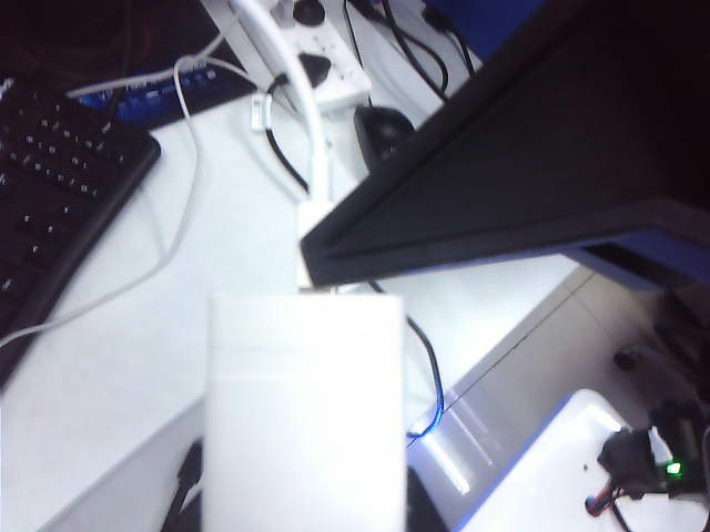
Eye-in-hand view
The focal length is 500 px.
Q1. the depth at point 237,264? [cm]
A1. 44.8

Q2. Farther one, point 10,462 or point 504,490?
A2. point 504,490

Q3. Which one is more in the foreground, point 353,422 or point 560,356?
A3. point 353,422

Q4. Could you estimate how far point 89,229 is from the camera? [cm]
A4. 38.7

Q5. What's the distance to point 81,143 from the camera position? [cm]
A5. 40.7

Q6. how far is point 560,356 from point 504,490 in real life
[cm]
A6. 109.4

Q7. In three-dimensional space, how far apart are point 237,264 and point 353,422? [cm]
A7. 38.3

